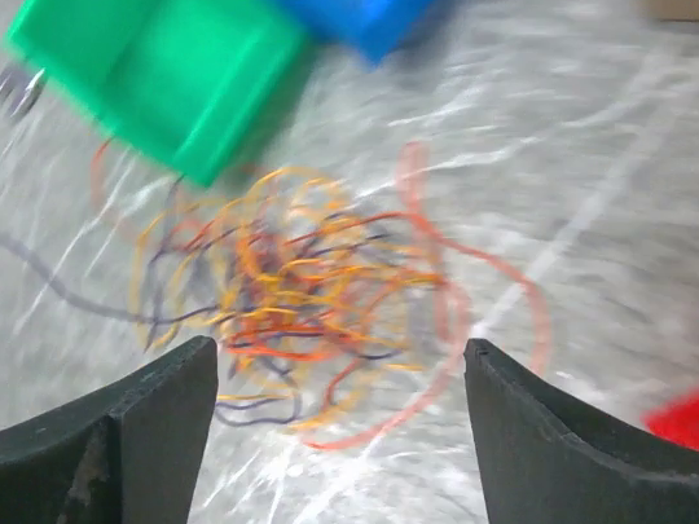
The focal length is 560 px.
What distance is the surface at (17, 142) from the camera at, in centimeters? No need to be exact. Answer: Approximately 50 cm.
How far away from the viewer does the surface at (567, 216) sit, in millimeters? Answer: Looks like 305 mm.
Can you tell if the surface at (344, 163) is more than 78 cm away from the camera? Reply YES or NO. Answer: NO
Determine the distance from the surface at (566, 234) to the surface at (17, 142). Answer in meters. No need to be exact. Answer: It's about 0.47 m.
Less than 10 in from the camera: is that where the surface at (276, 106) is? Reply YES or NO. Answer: NO
